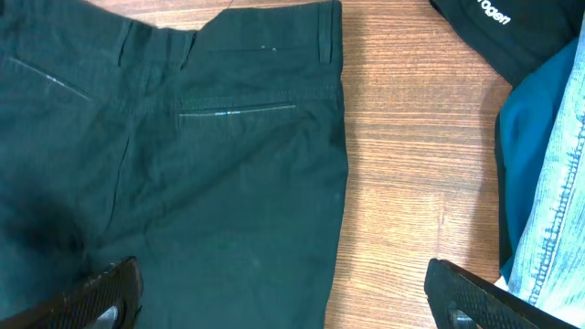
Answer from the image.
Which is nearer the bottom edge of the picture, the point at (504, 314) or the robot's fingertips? The point at (504, 314)
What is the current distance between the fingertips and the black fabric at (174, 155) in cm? 25.7 cm
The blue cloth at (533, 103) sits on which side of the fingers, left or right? Right
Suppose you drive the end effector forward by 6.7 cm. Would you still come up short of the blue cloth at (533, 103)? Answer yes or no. Yes
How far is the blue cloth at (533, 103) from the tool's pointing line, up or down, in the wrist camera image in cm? 2.0 cm up
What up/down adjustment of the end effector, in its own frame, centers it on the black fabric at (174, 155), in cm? 5.2 cm down
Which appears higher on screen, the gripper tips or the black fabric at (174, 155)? The black fabric at (174, 155)
